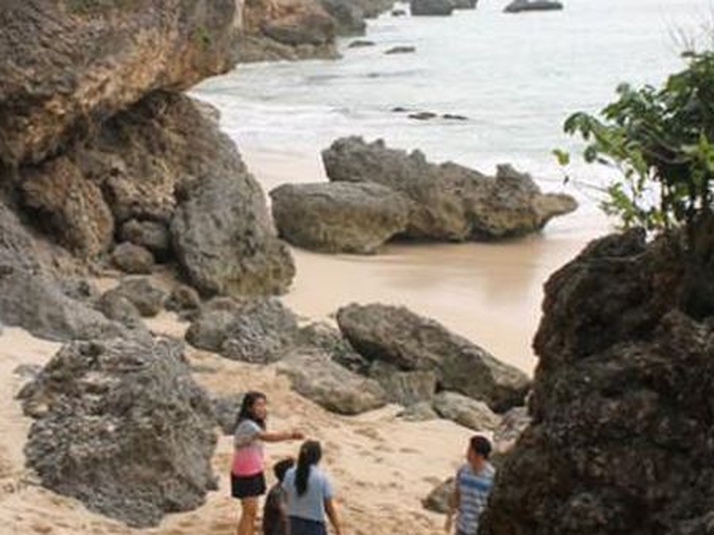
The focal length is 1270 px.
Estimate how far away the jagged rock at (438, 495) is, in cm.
1050.0
